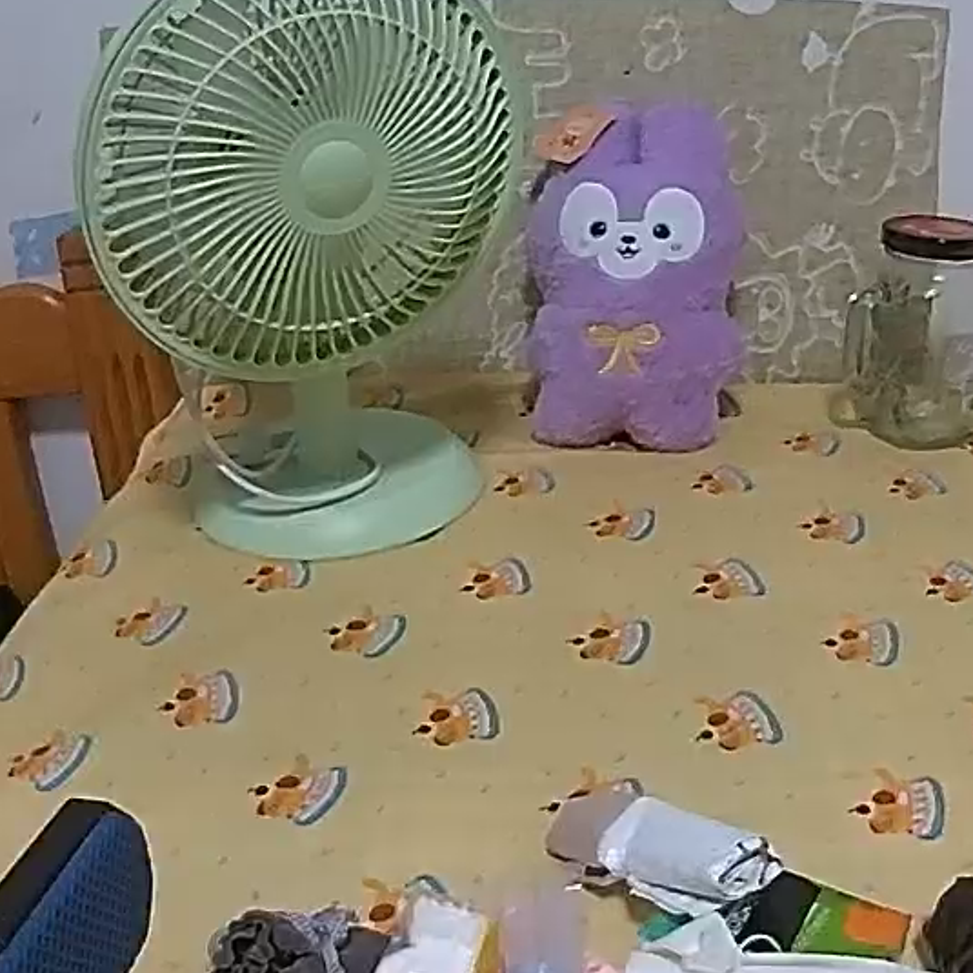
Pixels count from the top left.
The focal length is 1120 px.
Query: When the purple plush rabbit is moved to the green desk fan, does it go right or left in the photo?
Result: left
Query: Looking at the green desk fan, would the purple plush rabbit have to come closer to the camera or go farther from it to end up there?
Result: closer
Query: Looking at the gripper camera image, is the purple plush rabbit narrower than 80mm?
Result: no
